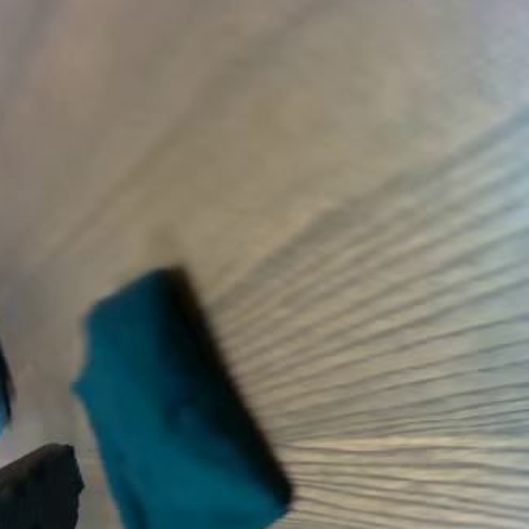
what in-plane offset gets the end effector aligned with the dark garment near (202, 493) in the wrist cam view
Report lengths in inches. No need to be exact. Left: 3 inches / down: 7 inches
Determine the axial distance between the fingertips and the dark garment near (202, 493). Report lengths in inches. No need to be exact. ~7 inches
